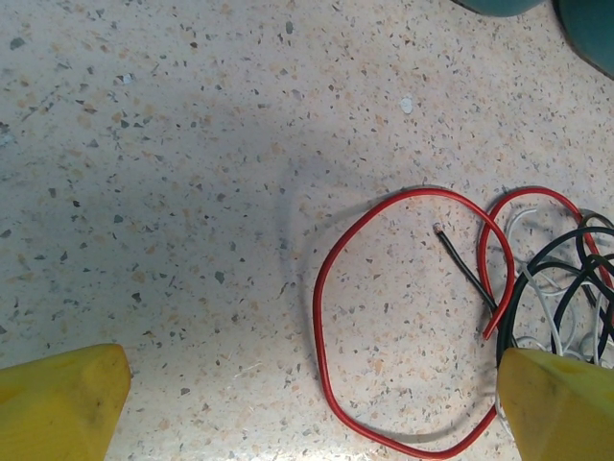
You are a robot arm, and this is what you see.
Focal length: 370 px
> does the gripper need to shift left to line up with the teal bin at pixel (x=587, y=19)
no
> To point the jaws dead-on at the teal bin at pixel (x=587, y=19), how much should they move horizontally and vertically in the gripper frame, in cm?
Shift 15.8 centimeters to the right and 8.4 centimeters up.
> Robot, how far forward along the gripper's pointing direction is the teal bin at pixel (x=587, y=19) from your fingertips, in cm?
Roughly 18.2 centimeters ahead of the tips.
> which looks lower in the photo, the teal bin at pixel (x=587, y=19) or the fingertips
The fingertips are lower in the photo.
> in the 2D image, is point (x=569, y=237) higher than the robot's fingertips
Yes.
